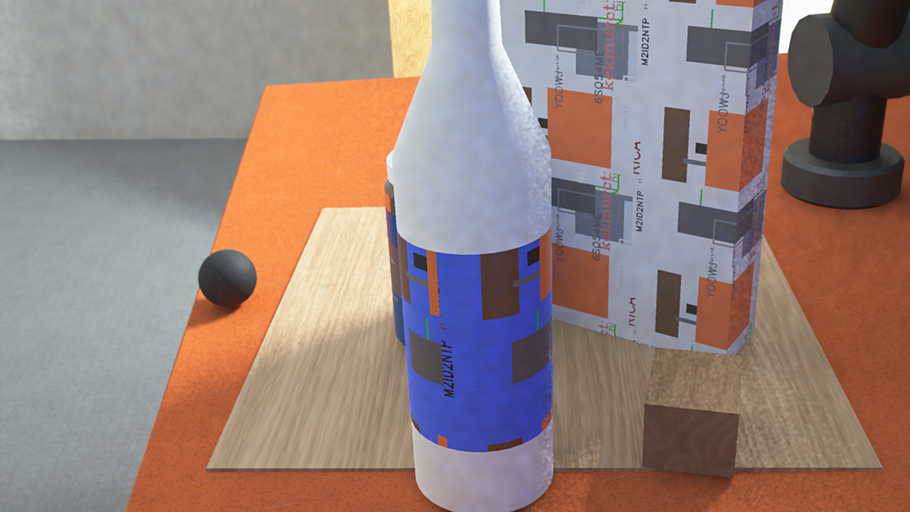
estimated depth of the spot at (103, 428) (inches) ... 74.3
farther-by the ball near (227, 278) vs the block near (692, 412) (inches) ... 7.8
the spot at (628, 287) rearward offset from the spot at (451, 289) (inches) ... 7.6
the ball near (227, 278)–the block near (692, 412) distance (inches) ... 14.0
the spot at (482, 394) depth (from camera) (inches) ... 19.9
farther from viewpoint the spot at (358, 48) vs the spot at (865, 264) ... spot at (358, 48)
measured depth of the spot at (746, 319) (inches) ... 26.5
